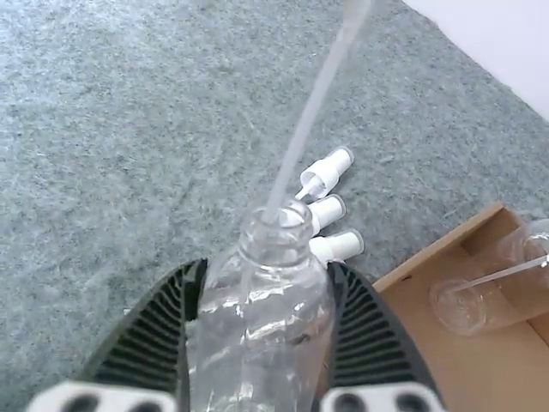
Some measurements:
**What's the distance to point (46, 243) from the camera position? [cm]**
around 23.6 centimetres

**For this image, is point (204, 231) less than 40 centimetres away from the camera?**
yes

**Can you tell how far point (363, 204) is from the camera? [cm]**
around 30.0 centimetres

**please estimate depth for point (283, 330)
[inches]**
around 4.8 inches

